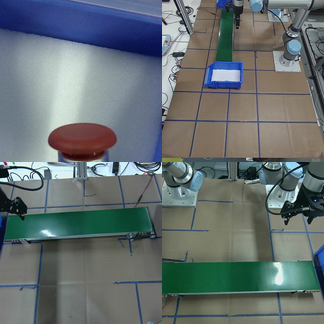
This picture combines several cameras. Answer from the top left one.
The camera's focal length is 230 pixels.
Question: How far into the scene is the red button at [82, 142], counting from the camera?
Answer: 0.129 meters from the camera.

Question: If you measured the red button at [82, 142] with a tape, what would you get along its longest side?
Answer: Approximately 0.040 meters.

